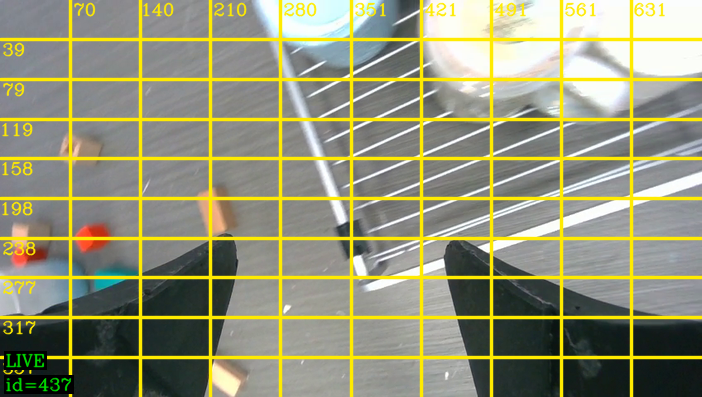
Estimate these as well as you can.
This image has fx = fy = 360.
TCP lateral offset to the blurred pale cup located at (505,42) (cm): right by 9
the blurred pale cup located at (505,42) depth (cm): 19
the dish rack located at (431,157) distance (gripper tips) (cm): 23
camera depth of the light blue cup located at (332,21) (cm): 25
